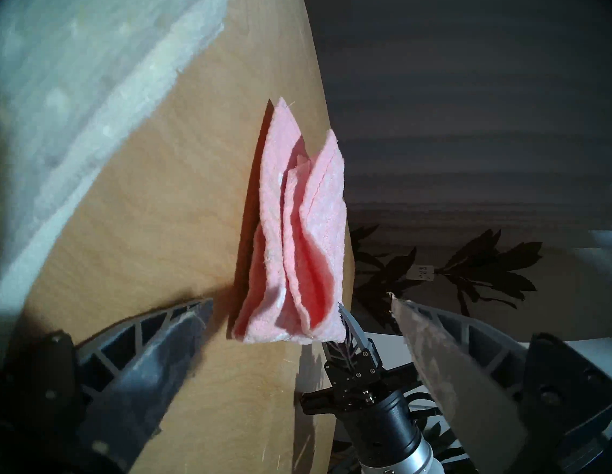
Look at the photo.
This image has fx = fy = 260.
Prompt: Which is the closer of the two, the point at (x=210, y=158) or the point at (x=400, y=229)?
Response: the point at (x=210, y=158)

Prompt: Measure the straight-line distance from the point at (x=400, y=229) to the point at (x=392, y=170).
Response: 42.1 centimetres

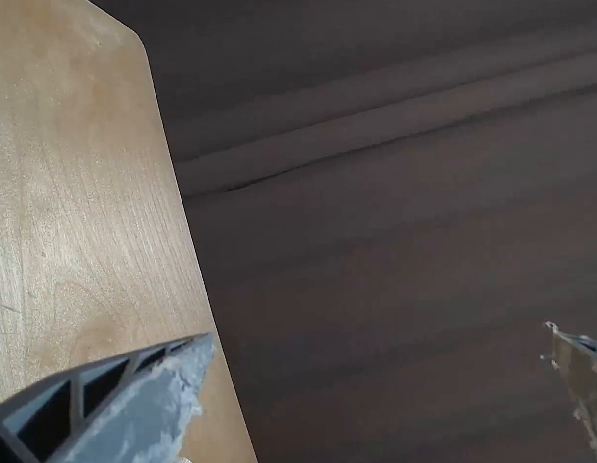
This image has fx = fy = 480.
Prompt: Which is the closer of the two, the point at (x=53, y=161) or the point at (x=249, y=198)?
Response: the point at (x=53, y=161)

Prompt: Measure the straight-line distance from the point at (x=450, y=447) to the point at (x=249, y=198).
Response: 68.0 centimetres

